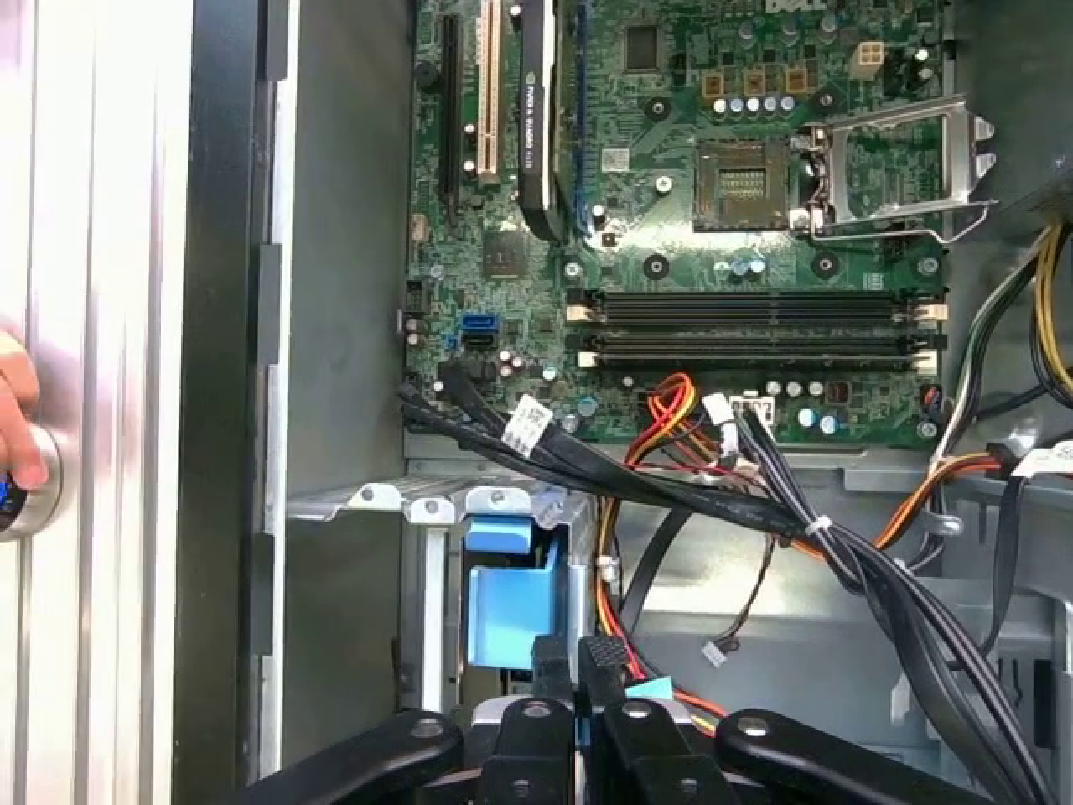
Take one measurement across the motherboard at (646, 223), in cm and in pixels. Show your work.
True size ≈ 22.9 cm
Endpoints: (411, 223), (927, 223)
Size in the image = 927 − 411 = 516 px
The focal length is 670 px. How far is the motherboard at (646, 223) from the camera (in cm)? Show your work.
Depth = focal length × true size / size in the image = 670 × 22.9 / 516 = 29.7 cm
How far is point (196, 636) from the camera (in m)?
0.168
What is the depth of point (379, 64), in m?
0.291
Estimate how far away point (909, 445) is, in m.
0.291
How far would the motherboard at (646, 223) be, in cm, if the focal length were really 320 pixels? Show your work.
Depth = focal length × true size / size in the image = 320 × 22.9 / 516 = 14.2 cm
